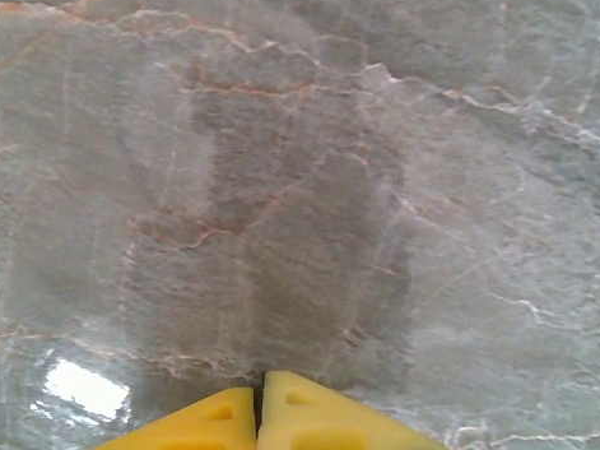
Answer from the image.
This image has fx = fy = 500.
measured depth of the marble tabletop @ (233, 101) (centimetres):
8.4
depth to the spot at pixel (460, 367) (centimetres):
9.7
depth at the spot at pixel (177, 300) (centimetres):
9.1
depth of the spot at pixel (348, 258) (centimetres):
9.1
